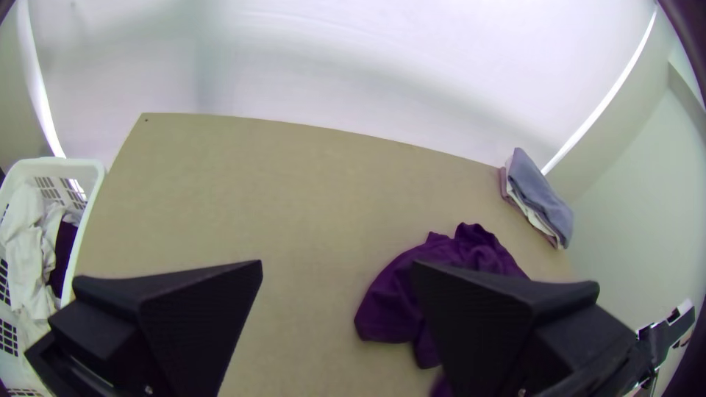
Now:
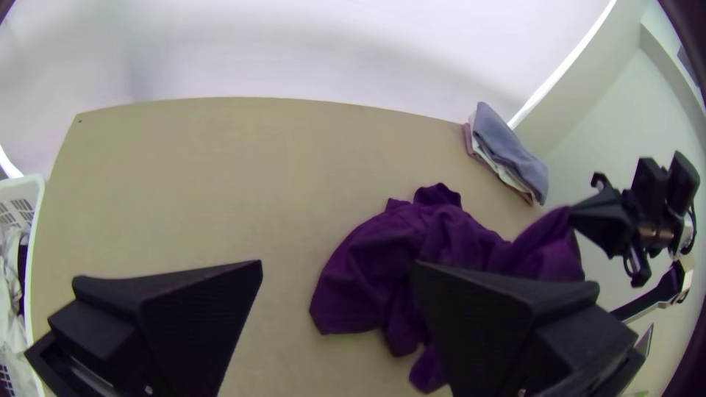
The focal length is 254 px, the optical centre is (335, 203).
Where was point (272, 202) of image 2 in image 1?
[330, 224]
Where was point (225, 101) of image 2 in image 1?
[290, 127]
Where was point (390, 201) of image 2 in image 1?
[430, 234]
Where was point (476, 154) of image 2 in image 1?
[509, 197]
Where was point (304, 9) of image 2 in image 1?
[367, 50]
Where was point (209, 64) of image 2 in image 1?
[276, 89]
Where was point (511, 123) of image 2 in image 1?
[544, 170]
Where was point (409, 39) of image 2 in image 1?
[457, 85]
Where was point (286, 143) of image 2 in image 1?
[344, 173]
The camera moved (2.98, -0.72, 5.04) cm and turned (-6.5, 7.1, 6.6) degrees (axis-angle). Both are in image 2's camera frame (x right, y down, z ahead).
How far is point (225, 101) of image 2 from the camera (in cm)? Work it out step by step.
Match in image 1: (290, 127)
Lens distortion: too large to triangulate
Depth by eye ≈ 39.9 cm
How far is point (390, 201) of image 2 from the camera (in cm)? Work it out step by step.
Match in image 1: (430, 234)
Lens distortion: small
With the camera's turn undone = (430, 234) rotated by (6.5, -7.1, -6.6) degrees = (396, 196)
Parallax in x = 396 - 390 = 6 px, too small to triangulate
Depth by eye ≈ 39.2 cm
